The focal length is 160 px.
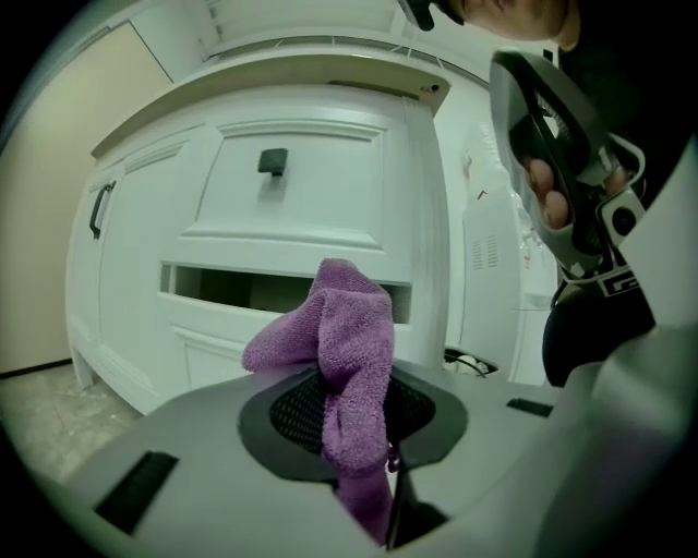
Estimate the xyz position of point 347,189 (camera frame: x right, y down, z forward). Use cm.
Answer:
(-0.3, -9.6, 16.4)

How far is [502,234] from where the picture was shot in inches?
18.24

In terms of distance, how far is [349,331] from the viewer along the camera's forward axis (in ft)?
0.266

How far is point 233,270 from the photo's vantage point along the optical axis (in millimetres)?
139

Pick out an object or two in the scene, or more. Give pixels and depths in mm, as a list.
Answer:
- cabinet (315, 206): 159 mm
- cloth (339, 343): 79 mm

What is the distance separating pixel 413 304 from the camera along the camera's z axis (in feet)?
0.513

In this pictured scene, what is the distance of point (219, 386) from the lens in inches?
2.32

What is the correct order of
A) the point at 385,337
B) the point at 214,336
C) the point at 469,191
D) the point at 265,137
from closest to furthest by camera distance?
the point at 385,337, the point at 214,336, the point at 265,137, the point at 469,191

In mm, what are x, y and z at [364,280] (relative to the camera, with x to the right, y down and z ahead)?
(9, 1, 103)

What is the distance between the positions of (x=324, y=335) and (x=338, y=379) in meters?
0.026

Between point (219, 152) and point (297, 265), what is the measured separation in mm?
191

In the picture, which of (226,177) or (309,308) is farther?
(226,177)

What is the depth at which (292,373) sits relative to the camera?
0.075 metres

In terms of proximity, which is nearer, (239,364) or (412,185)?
(239,364)

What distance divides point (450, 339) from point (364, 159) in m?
0.752

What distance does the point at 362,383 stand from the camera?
0.073 metres

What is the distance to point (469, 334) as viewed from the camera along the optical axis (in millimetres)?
586

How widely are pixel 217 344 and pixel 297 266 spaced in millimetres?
114
